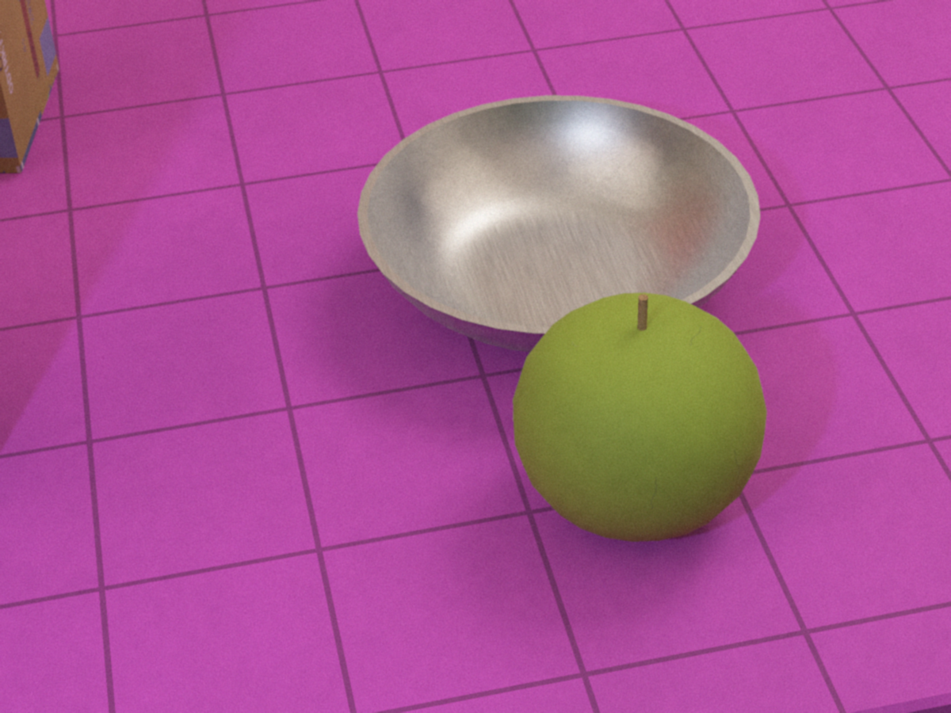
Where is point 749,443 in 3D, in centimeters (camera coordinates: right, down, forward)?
(7.1, 2.3, 47.4)

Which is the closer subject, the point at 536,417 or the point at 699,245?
the point at 536,417

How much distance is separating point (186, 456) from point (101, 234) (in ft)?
0.39

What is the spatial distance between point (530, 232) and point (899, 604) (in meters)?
0.19

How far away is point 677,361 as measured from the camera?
46.6cm

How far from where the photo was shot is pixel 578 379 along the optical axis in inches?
18.40

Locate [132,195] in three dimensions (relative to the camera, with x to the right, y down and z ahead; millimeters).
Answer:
(-119, -56, 633)

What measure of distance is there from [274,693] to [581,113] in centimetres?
24.1

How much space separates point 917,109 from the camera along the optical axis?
65.9 cm

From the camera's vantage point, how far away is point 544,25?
0.71 meters

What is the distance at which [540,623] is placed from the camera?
0.48m

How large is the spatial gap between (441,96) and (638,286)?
0.448ft

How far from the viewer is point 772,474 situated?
520mm

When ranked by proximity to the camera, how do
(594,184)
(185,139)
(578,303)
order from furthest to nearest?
1. (185,139)
2. (594,184)
3. (578,303)

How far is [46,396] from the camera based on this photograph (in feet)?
1.82

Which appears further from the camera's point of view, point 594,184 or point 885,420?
point 594,184

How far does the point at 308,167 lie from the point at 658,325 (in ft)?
0.68

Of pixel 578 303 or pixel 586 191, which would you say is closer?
pixel 578 303

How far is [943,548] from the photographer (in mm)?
497

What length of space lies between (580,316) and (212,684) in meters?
0.14

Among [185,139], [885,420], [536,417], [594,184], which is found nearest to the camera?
[536,417]

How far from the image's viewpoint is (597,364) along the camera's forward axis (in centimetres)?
46.7

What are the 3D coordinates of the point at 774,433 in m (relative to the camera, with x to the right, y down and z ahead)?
(0.087, 0.023, 0.533)
